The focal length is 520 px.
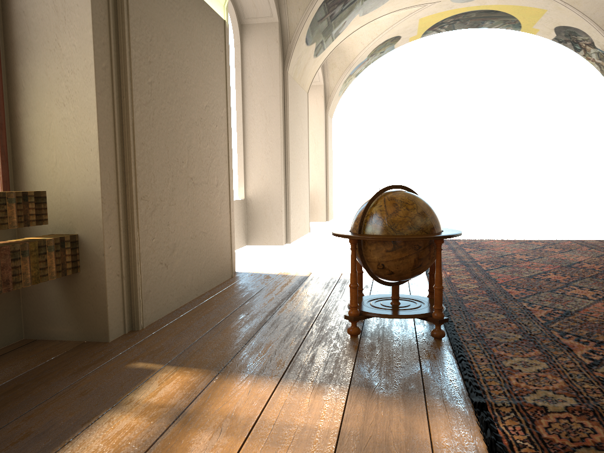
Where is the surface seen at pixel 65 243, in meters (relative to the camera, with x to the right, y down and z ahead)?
(-2.14, 0.06, 4.72)

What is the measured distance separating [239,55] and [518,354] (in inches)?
397

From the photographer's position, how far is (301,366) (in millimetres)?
4216

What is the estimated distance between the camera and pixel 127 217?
5.24 meters

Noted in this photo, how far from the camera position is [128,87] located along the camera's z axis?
512 centimetres

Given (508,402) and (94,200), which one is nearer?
(508,402)

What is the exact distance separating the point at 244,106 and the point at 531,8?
457 inches

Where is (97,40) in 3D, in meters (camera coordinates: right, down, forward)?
(-1.86, -1.78, 4.75)

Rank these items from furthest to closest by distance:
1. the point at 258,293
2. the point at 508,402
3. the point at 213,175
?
the point at 213,175, the point at 258,293, the point at 508,402

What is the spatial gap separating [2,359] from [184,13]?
444 centimetres

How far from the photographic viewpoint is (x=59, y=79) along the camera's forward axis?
4776 millimetres

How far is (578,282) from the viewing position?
7.38 meters

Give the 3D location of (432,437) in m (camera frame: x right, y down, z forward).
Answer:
(0.75, 1.15, 3.00)

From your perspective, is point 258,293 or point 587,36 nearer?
point 258,293

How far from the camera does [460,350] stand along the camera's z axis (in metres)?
4.46

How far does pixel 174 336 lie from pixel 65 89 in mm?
2509

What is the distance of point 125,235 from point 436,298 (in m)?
3.10

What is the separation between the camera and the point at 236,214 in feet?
39.4

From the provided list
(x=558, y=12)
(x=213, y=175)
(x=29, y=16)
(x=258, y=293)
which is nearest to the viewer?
(x=29, y=16)

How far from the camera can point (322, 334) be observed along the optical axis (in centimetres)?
511

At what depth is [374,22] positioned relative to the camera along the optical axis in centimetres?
1776

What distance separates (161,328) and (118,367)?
117 cm

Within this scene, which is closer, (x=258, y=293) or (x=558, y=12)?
(x=258, y=293)
